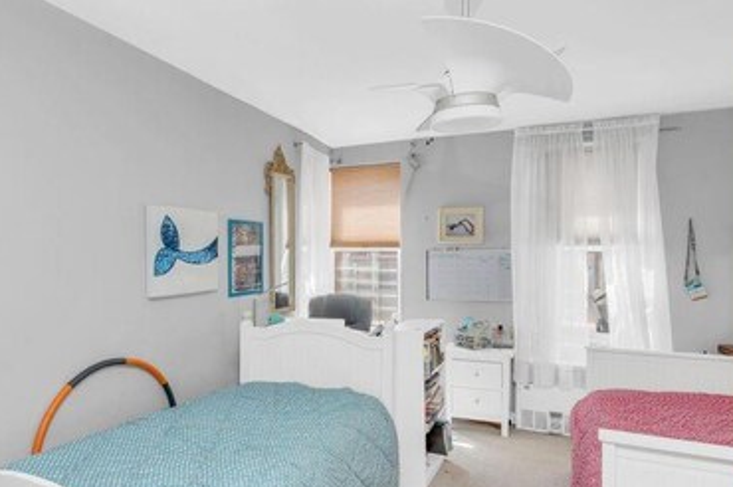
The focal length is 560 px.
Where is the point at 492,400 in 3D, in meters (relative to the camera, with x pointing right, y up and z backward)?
(0.94, -1.23, -4.51)

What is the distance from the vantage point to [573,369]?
4547 mm

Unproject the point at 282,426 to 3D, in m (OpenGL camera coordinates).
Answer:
(-0.39, -0.83, -2.47)

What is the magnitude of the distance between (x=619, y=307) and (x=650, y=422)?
1.92m

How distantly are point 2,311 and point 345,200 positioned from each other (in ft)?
12.0

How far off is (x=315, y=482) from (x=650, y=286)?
3.20m

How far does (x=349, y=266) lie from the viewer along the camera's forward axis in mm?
5374

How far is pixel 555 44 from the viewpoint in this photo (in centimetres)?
293

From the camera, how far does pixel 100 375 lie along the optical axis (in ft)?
7.79

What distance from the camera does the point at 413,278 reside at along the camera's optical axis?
16.7 ft

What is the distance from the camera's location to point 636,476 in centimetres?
165

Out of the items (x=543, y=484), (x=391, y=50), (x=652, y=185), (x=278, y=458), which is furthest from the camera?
(x=652, y=185)

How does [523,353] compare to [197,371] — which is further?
[523,353]

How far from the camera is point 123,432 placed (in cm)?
224

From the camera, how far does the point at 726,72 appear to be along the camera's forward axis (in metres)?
3.54

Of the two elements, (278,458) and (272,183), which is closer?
(278,458)

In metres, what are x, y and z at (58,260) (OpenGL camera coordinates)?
(-1.30, -0.07, -2.17)

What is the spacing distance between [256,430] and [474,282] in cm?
289

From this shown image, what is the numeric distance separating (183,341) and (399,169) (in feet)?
9.28

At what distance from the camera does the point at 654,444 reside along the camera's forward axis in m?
1.64

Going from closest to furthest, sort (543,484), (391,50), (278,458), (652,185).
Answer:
1. (278,458)
2. (391,50)
3. (543,484)
4. (652,185)

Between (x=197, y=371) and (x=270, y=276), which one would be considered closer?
(x=197, y=371)

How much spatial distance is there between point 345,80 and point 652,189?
8.14ft
